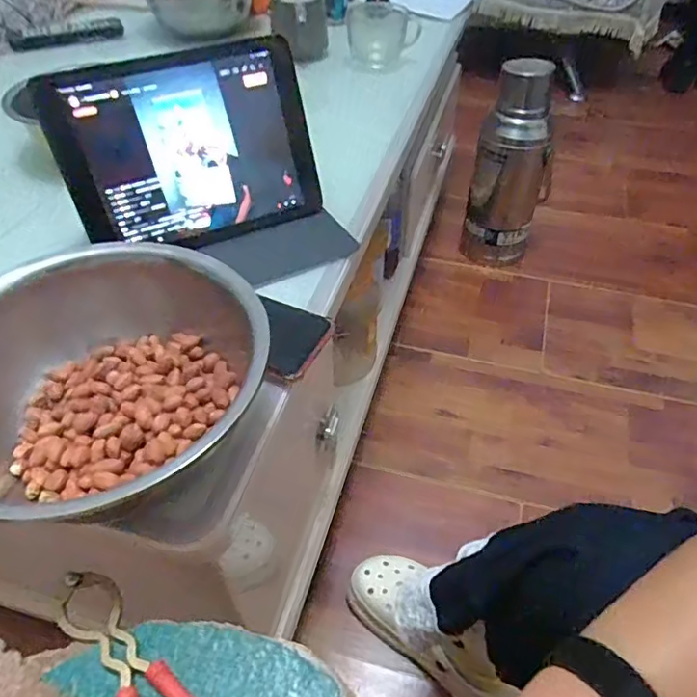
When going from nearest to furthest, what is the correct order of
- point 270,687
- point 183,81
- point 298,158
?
point 270,687, point 183,81, point 298,158

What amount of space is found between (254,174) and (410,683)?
64.7cm

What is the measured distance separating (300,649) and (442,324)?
0.924 metres

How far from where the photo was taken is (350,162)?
1174 mm

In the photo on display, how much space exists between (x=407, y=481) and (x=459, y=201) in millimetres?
884

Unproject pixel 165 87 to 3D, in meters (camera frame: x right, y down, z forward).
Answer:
(-0.170, -0.241, 0.532)

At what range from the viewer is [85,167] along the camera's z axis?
0.519 m

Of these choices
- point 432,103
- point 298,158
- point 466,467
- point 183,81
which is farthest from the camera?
point 432,103

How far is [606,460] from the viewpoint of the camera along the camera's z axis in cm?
92.3

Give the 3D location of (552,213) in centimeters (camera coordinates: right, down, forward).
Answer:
(53.0, -34.6, 145.5)

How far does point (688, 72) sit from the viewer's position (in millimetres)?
2305

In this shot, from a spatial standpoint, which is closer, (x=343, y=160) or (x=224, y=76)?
(x=224, y=76)

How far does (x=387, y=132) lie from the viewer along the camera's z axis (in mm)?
1108

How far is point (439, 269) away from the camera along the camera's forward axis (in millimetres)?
1331

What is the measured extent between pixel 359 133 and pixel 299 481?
2.259 ft

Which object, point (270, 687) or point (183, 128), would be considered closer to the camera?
point (270, 687)

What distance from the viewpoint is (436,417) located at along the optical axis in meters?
0.999

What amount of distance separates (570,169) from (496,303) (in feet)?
2.042

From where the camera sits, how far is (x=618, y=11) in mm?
1840

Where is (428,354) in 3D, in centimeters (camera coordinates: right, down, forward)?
(16.1, 1.4, 111.3)

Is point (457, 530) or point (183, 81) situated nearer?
point (183, 81)

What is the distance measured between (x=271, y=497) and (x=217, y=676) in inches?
22.33

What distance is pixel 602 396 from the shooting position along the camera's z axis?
103.7 cm
